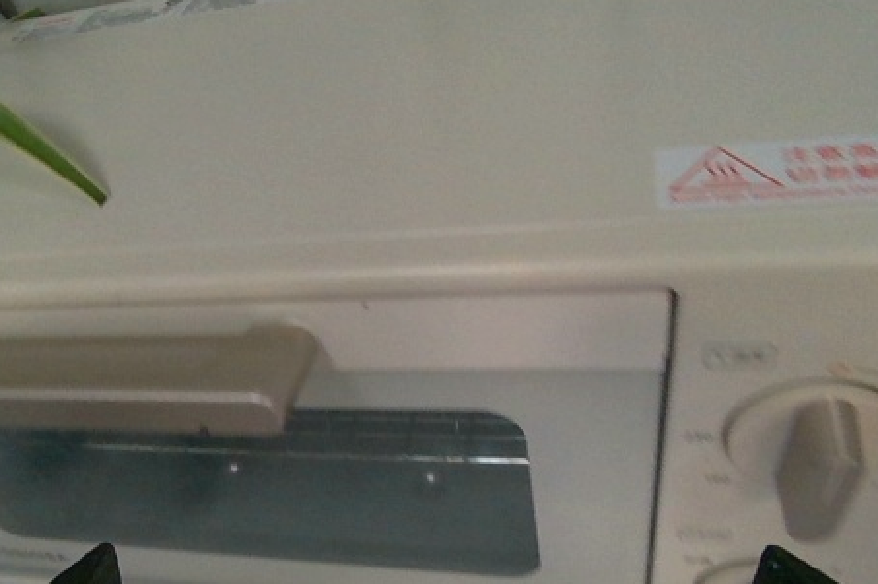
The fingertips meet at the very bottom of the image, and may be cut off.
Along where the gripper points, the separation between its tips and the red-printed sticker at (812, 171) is 3.5 inches.
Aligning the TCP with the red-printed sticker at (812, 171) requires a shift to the right.
